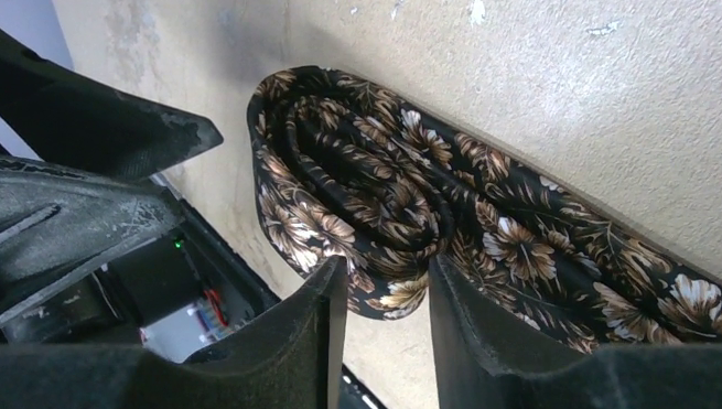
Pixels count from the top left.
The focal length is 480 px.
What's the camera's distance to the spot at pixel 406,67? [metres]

0.163m.

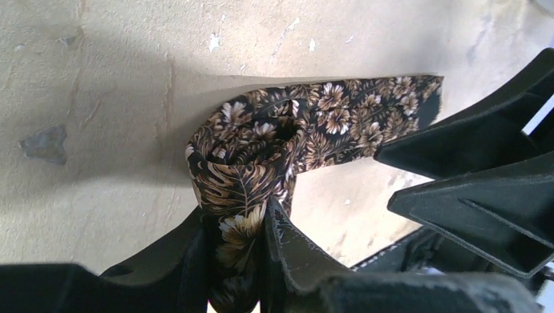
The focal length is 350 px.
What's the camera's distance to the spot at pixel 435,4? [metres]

0.291m.

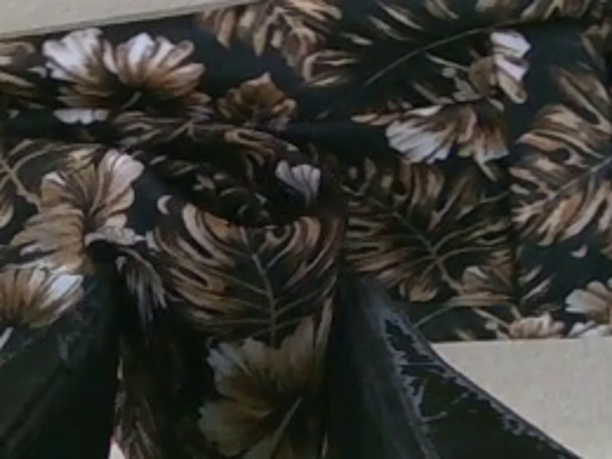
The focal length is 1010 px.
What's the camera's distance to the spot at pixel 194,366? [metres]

0.133m.

